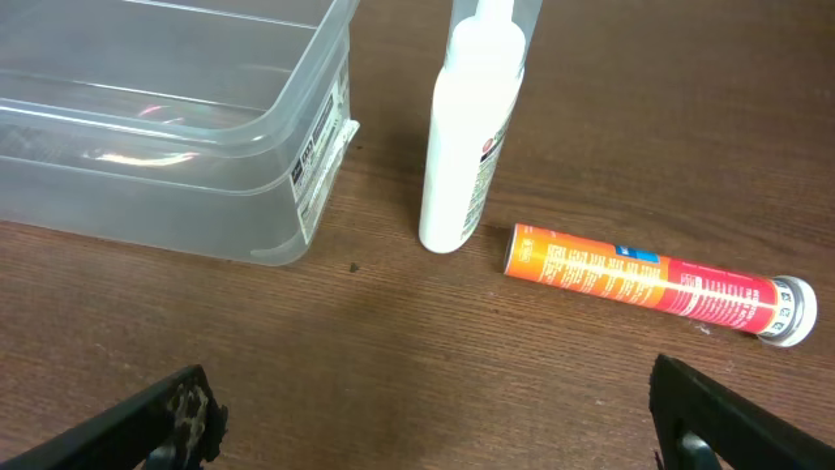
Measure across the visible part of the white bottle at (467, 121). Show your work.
Real size ≈ 3.0 cm
Opposite edges: (431, 114), (505, 130)
Size in the image = √((505 − 431)² + (130 − 114)²) = 76 px
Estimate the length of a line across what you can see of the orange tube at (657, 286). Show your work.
Real size ≈ 13.9 cm
Opposite edges: (506, 256), (816, 318)
Size in the image = √((816 − 506)² + (318 − 256)²) = 316 px
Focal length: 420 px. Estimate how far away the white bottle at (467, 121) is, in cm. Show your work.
Depth = focal length × real size ÷ size in the image = 420 × 3.0 ÷ 76 = 16.6 cm
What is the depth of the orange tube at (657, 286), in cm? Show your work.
Depth = focal length × real size ÷ size in the image = 420 × 13.9 ÷ 316 = 18.5 cm
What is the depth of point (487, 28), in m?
0.145
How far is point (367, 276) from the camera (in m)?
0.224
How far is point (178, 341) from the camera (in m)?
0.200
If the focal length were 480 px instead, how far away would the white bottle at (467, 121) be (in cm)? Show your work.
Depth = focal length × real size ÷ size in the image = 480 × 3.0 ÷ 76 = 18.9 cm
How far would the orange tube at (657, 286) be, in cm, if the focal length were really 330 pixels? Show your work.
Depth = focal length × real size ÷ size in the image = 330 × 13.9 ÷ 316 = 14.5 cm
